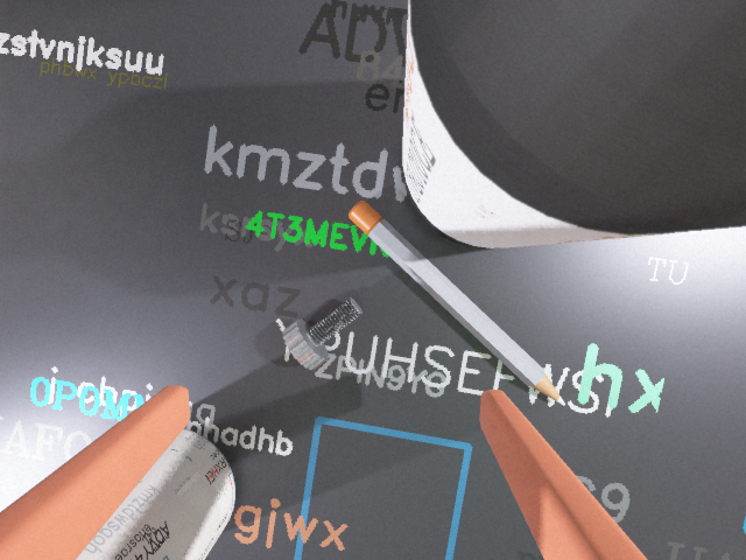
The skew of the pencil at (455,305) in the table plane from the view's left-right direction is 43°.
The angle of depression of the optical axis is 85°.
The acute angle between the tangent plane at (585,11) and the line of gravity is 31°.
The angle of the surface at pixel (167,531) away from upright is 0°.
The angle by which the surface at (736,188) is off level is 59°.
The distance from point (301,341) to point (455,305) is 58 mm.
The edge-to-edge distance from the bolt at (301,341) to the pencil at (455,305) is 22 mm.
